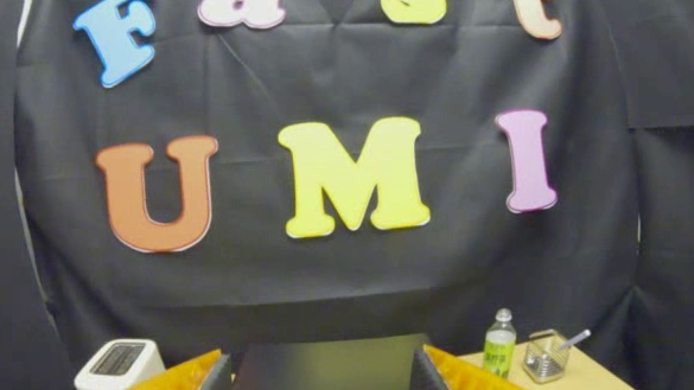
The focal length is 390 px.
1. Give the depth of the white appliance near (x=116, y=368) relative to the camera. Tell me briefly.
Its depth is about 54.5 centimeters.
2. The small green bottle near (x=500, y=345) and the white appliance near (x=116, y=368): distance? Tell me briefly.
Roughly 71.2 centimeters.
3. Report the depth value at the point at (x=408, y=167). Tell me briefly.
Maybe 97.9 centimeters.
4. How far from the camera would you say the small green bottle near (x=500, y=345) is? Tell me briefly.
Estimated at 63.7 centimeters.
5. What distance separates the point at (x=510, y=210) from the camera? Tell me briefly.
Estimated at 97.1 centimeters.
6. Which one is deeper in the image, the point at (x=75, y=23) or the point at (x=316, y=350)? Tell me briefly.
The point at (x=75, y=23) is the farther one.
7. Tell me the distance from the viewpoint to the point at (x=481, y=115). Tell me briefly.
101.0 centimeters, roughly.
8. How far does the camera sit from the point at (x=336, y=167)? Tell me briefly.
Around 95.8 centimeters.
